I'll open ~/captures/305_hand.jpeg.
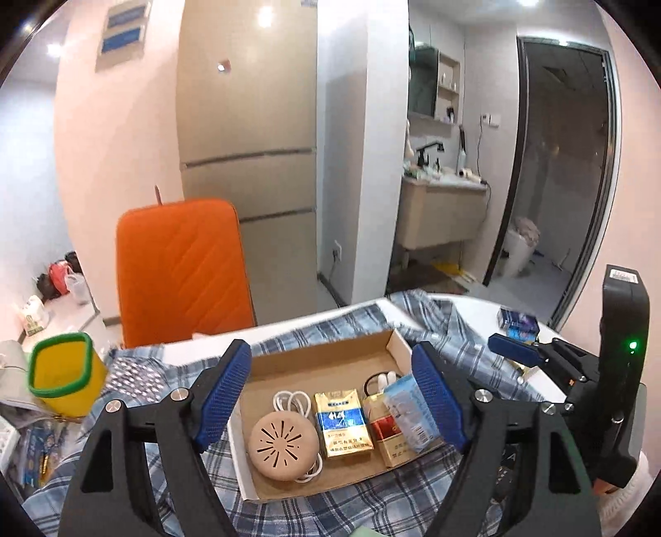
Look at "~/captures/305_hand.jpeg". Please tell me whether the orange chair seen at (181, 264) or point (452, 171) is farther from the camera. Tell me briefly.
The more distant is point (452, 171).
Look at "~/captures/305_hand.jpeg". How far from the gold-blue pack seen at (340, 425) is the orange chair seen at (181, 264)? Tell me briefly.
Estimated: 47.0 centimeters.
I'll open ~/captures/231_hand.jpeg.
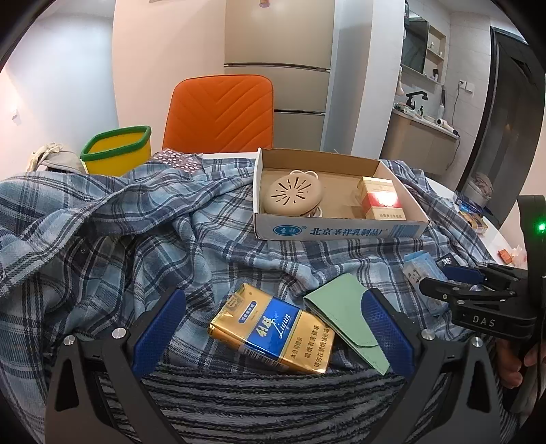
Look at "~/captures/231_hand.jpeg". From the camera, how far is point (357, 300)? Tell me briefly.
That's 17.4 centimeters.
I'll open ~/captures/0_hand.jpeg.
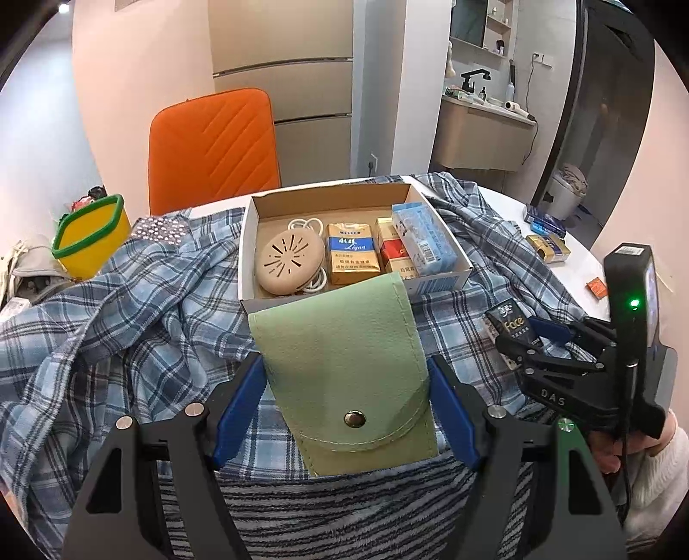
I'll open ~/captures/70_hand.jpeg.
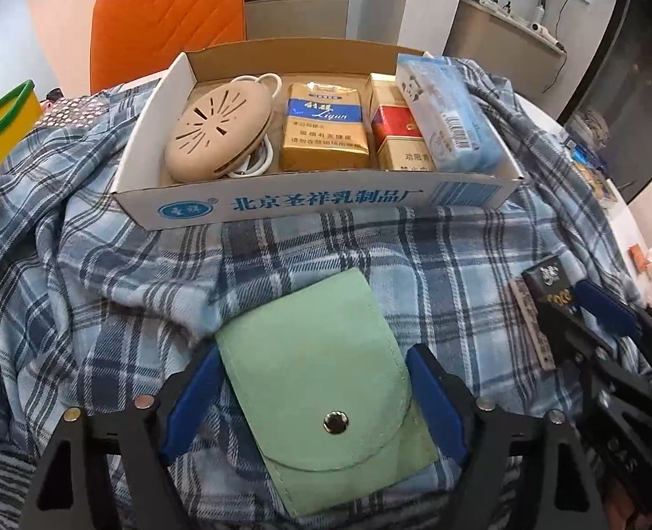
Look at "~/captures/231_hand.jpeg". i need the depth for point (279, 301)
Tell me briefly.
About 16.3 centimeters from the camera.
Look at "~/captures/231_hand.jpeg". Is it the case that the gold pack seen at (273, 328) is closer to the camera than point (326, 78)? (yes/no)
Yes
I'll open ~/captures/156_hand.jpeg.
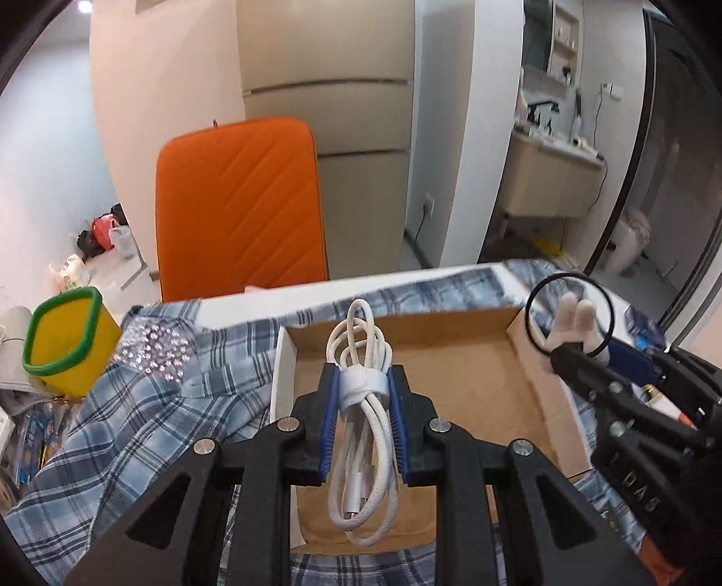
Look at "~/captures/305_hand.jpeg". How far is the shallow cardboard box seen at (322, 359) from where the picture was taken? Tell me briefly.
The camera is 34.1 centimeters from the shallow cardboard box seen at (322, 359).
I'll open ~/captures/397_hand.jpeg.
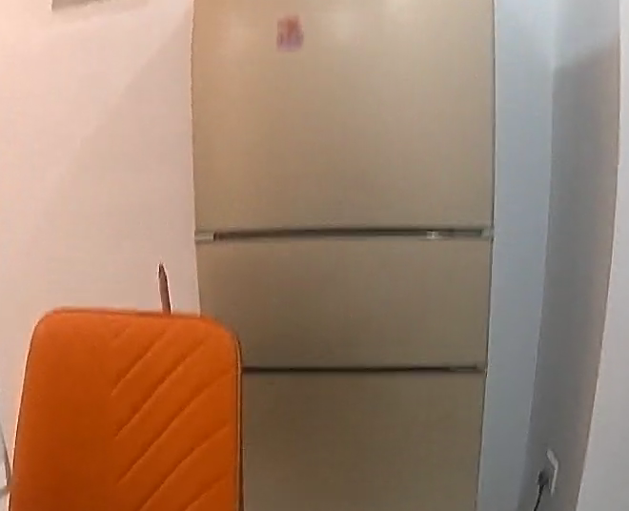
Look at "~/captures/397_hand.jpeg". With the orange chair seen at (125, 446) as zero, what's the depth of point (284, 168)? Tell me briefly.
Point (284, 168) is farther by 35.4 centimeters.
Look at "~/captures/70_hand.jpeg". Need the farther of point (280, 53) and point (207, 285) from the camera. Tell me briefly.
I think point (280, 53).
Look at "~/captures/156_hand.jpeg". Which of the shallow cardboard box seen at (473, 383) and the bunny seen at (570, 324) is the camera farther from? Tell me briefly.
The shallow cardboard box is more distant.
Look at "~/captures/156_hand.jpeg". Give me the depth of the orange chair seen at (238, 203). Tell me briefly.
43.5 centimeters, roughly.
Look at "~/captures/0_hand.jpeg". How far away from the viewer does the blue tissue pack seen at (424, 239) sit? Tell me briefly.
Its depth is about 25.5 centimeters.
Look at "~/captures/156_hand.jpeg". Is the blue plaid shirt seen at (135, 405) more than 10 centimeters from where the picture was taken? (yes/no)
Yes
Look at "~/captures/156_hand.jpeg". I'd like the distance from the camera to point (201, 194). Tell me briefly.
Depth: 42.4 centimeters.
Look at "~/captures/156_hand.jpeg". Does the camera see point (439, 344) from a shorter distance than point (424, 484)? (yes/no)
No
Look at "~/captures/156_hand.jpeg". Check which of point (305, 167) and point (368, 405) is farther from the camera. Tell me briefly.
Point (305, 167) is deeper.
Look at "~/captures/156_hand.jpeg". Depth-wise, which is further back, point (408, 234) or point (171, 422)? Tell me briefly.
Point (408, 234) sits farther back.
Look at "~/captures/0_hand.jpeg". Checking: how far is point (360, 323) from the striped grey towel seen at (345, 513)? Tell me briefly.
Approximately 12.8 centimeters.
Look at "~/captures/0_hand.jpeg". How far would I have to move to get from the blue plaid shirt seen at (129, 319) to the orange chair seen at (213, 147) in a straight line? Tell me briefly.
Roughly 48.4 centimeters.
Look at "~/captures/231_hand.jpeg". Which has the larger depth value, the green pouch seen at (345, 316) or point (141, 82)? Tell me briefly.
Probably point (141, 82).
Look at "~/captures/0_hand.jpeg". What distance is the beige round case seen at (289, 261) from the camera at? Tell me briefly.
Somewhere near 27.3 centimeters.
